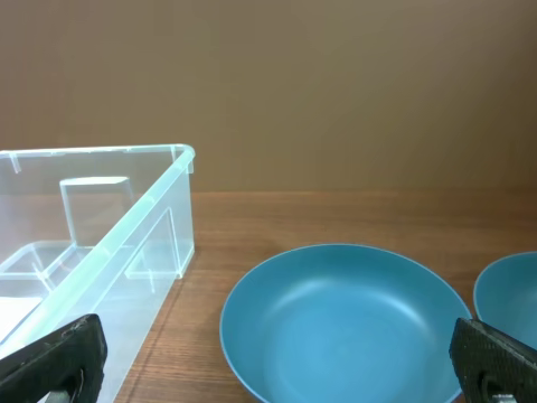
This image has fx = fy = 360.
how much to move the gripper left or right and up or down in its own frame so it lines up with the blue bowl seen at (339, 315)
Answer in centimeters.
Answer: 4.9 centimeters right and 17.8 centimeters down
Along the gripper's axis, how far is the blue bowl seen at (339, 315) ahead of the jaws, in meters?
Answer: 0.205 meters
